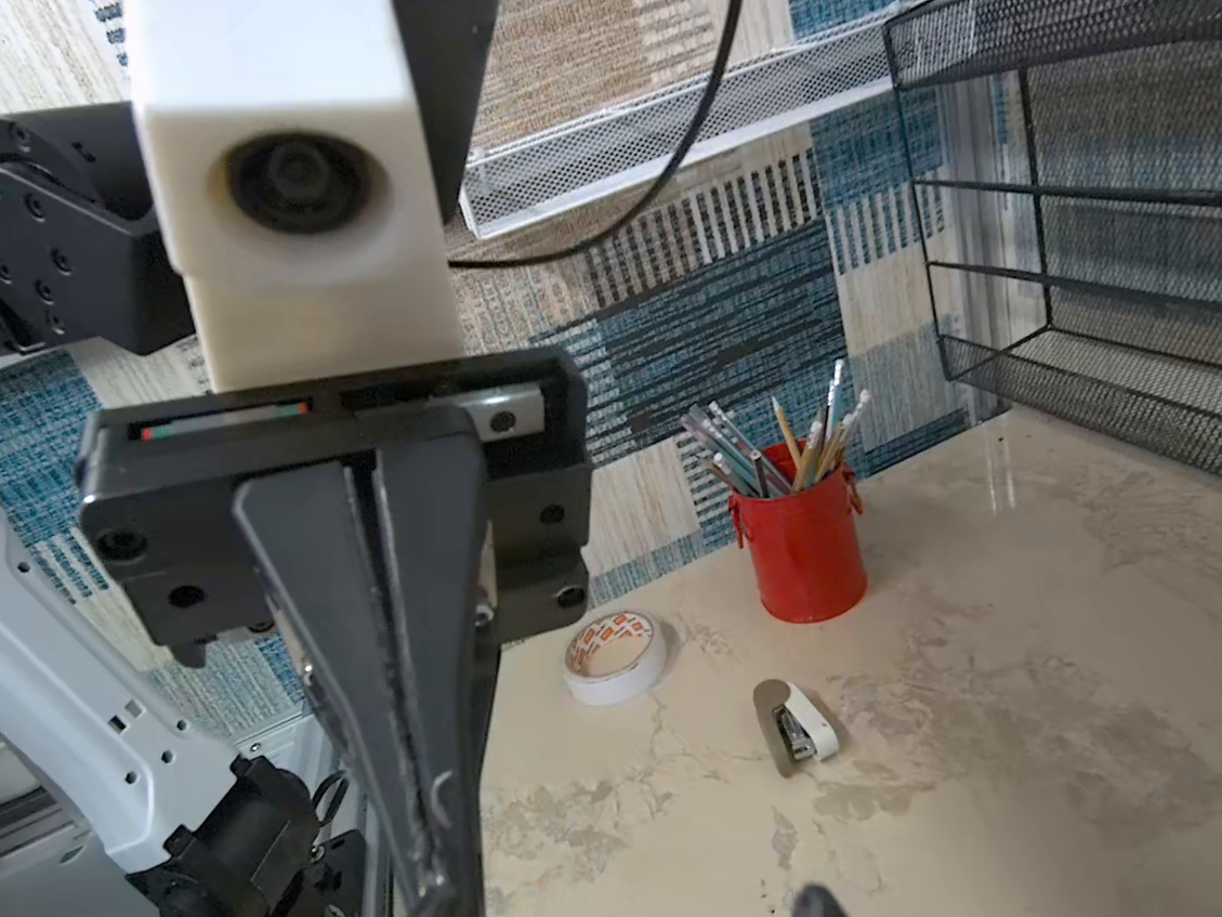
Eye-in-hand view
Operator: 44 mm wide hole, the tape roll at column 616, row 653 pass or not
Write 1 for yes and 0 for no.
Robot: 0
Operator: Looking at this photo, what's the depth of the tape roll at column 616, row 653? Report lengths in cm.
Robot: approx. 62.4 cm
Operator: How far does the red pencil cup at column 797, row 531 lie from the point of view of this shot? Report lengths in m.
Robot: approx. 0.570 m
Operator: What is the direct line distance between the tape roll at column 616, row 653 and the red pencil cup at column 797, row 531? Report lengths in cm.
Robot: approx. 18.1 cm
